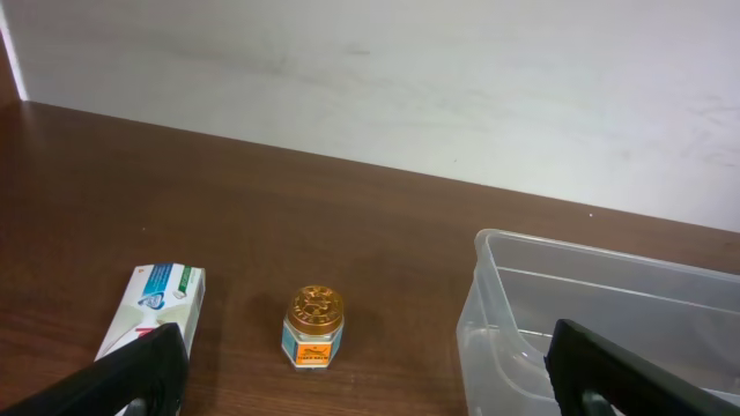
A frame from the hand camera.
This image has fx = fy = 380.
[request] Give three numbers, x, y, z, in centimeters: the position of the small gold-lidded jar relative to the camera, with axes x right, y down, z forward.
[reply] (-3.9, 7.3, 25.5)
